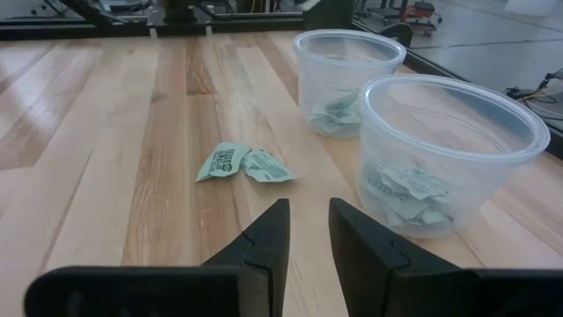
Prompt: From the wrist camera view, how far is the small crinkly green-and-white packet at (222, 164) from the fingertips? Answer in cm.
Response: 16.5 cm

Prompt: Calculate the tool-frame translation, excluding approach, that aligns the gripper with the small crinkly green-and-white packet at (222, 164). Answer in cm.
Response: left: 6.5 cm, down: 3.9 cm

